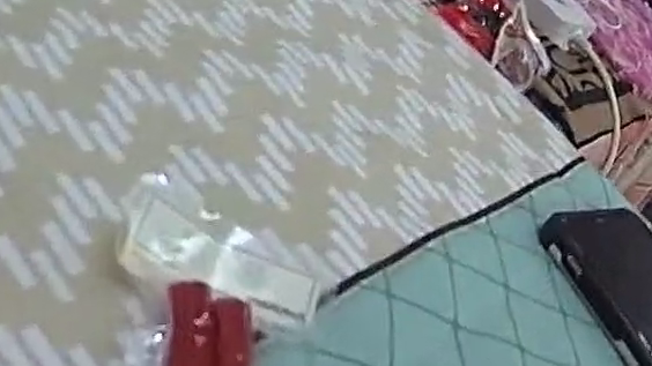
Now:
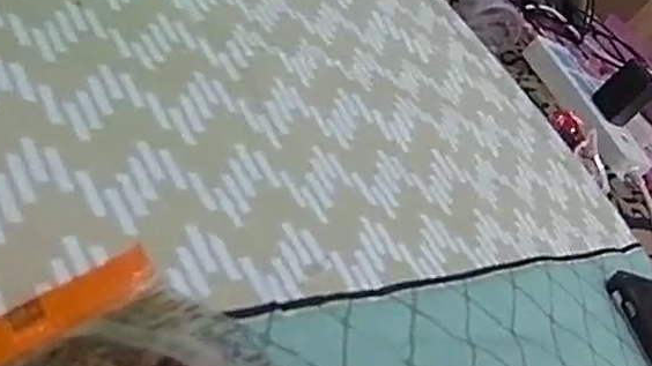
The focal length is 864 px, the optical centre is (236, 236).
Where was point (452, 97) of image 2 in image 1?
[299, 25]
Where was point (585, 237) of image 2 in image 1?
[505, 173]
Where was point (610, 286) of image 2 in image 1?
[545, 238]
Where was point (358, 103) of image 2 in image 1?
[141, 79]
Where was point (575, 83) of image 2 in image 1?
out of view
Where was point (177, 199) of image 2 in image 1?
out of view
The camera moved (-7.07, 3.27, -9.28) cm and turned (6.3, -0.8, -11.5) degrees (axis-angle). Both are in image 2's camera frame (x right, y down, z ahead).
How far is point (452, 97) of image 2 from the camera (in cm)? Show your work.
In image 1: (299, 25)
Lens distortion: too large to triangulate
Depth ≈ 44.6 cm
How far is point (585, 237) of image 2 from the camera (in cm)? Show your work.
In image 1: (505, 173)
Lens distortion: too large to triangulate
Depth ≈ 42.4 cm
